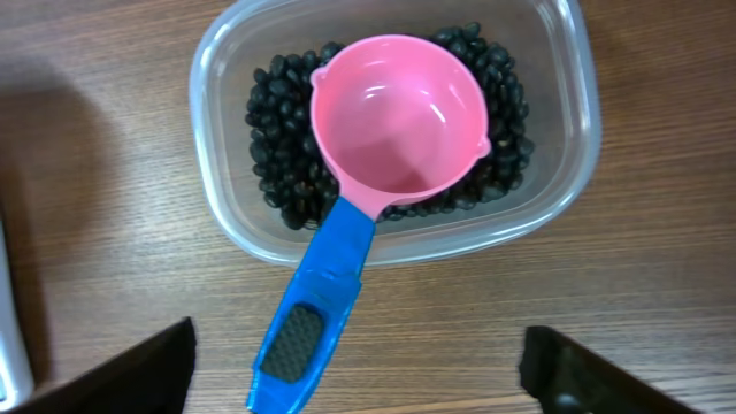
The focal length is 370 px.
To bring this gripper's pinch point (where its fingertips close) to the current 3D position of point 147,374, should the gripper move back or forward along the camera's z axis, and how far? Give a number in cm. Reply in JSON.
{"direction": "back", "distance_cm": 2.3}

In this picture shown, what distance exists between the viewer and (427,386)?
8.67 inches

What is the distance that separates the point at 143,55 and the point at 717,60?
0.337 metres

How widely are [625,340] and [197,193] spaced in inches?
10.51

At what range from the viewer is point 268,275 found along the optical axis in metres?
0.228

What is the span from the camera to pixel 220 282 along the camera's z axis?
0.759 ft

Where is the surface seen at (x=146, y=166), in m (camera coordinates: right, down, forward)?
(-0.138, -0.025, 0.235)

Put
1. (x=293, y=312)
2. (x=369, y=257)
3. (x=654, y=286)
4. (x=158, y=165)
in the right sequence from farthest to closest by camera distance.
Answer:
(x=158, y=165)
(x=654, y=286)
(x=369, y=257)
(x=293, y=312)

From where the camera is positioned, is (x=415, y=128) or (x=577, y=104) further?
(x=415, y=128)

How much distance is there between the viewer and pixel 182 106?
0.233 meters

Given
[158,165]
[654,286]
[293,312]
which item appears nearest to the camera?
[293,312]

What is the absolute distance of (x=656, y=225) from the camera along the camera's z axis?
20.8 cm

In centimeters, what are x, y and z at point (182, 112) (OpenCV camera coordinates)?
(-11.4, -5.9, 23.3)

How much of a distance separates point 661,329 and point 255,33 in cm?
26.3

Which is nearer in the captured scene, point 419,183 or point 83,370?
point 419,183

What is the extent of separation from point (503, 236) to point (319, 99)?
94 mm

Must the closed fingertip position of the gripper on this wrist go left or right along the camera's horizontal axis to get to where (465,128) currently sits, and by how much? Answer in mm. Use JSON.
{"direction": "right", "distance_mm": 44}

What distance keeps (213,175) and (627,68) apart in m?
0.228

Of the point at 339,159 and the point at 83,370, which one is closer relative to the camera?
the point at 339,159

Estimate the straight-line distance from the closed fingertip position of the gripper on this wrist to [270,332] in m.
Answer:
0.052

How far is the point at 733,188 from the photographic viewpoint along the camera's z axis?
204 millimetres

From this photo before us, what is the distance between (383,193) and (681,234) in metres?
0.182

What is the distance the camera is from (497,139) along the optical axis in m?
0.181

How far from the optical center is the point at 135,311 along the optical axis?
236mm

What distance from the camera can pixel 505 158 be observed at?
0.587 feet

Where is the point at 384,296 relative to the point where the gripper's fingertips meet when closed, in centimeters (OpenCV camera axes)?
(1.2, 1.9, 12.7)

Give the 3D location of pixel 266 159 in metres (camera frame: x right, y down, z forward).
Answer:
(-0.048, -0.023, 0.184)
